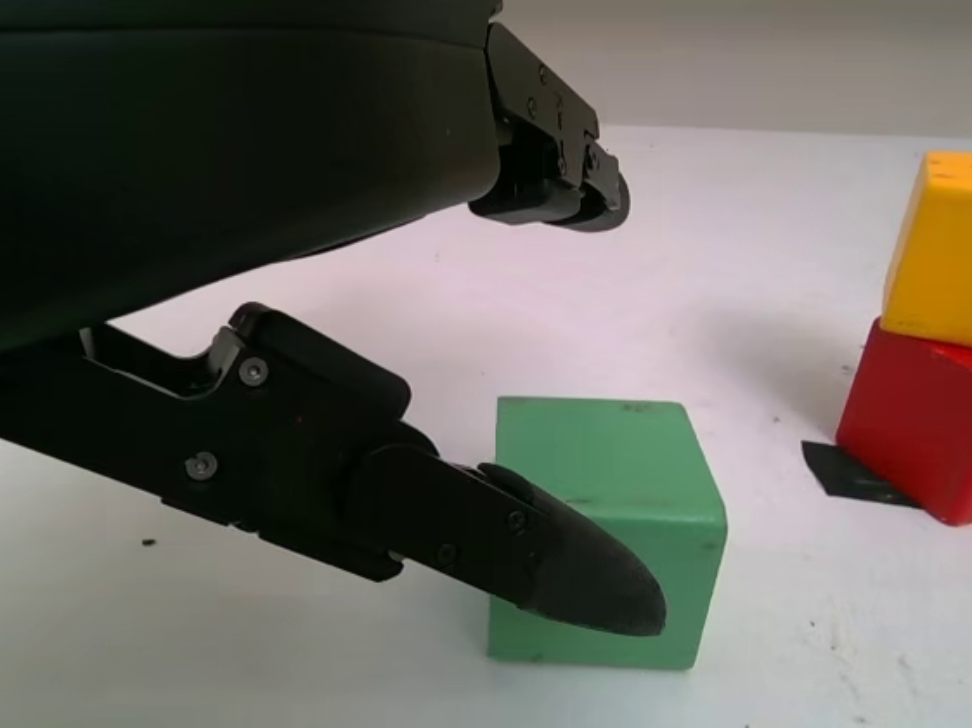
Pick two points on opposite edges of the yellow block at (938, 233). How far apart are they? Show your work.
Actual size ≈ 5.3 cm
Endpoints: (938, 153), (938, 338)
Apparent size = 338 - 153 = 185 px
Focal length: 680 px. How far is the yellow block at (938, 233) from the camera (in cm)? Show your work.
Depth = focal length * actual size / apparent size = 680 * 5.3 / 185 = 19.5 cm
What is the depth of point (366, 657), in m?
0.165
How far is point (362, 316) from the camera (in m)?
0.323
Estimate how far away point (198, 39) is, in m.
0.053
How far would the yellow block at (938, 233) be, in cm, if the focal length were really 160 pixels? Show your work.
Depth = focal length * actual size / apparent size = 160 * 5.3 / 185 = 4.6 cm
